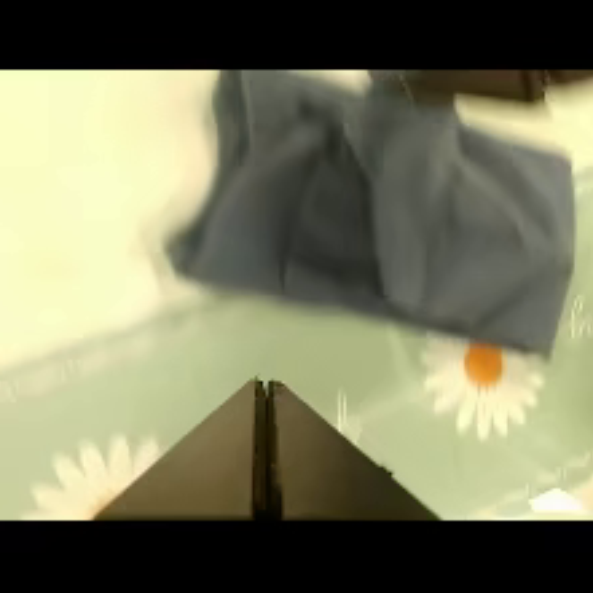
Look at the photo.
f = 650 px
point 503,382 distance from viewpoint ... 53.8cm
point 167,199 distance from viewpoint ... 46.0cm
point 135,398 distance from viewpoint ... 43.2cm
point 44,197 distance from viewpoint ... 43.0cm
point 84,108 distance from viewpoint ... 44.8cm
